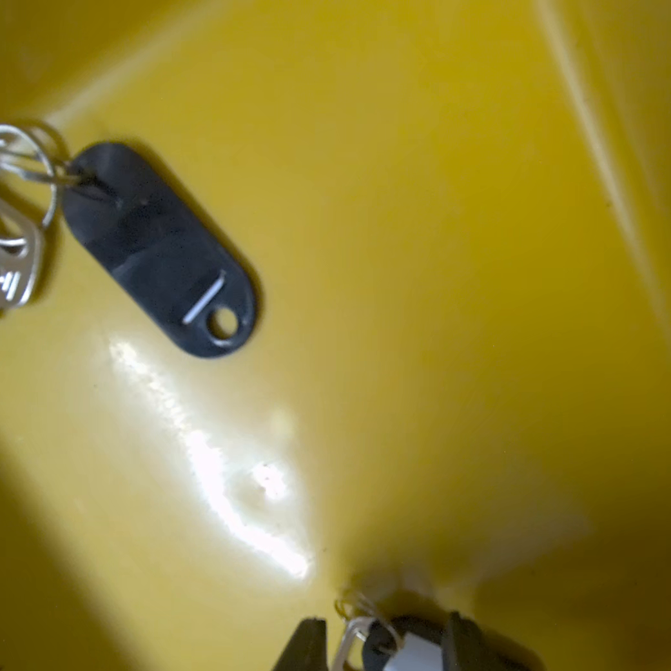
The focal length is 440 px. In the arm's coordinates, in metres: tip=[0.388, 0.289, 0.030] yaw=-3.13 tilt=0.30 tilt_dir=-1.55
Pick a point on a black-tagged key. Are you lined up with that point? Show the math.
Black-tagged key: at (133, 223)
Where the gripper would land: (386, 594)
Gap right in the image ~ -0.055 m
Gap up in the image ~ 0.084 m
Image right, in the arm's axes = (cos(yaw), sin(yaw)) = (cos(-3.13), sin(-3.13)) = (-1.000, -0.012)
Image up, in the arm's axes = (-sin(yaw), cos(yaw)) = (0.012, -1.000)
Move = gap right * image right + gap up * image up = -0.055 * (-1.000, -0.012) + 0.084 * (0.012, -1.000) = (0.056, -0.083) m
Target = tip + move = (0.388, 0.289) + (0.056, -0.083) = (0.444, 0.206) m
Length of the move = sqrt(0.056**2 + (-0.083)**2) = 0.100 m
Lined up (within 0.02 m)? 0.100 >= 0.02, so no
